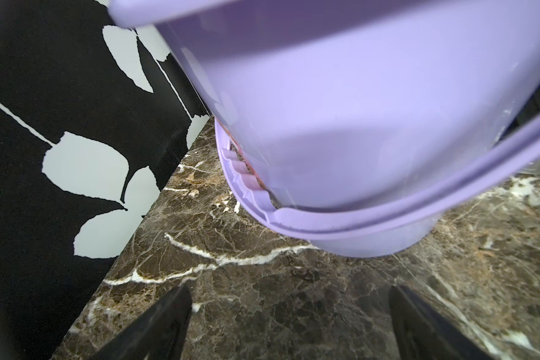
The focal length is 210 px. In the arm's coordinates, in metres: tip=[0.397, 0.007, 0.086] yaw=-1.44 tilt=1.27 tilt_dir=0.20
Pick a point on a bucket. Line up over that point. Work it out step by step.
Bucket: pixel (364, 100)
Where the gripper would land: (313, 331)
Offset right in the image ≈ 0.039 m
Offset up in the image ≈ 0.024 m
Image right, in the arm's axes = (cos(yaw), sin(yaw)) = (cos(-1.44), sin(-1.44)) = (0.130, -0.991)
Image up, in the arm's axes = (-sin(yaw), cos(yaw)) = (0.991, 0.130)
Move = offset right × image right + offset up × image up = 0.039 × (0.130, -0.991) + 0.024 × (0.991, 0.130) = (0.029, -0.036) m
New position = tip + move = (0.397, 0.007) + (0.029, -0.036) = (0.426, -0.029) m
Length of the move = √(0.029² + (-0.036)²) = 0.046 m
Lined up before moving (within 0.02 m)? 0.046 ≥ 0.02, so no
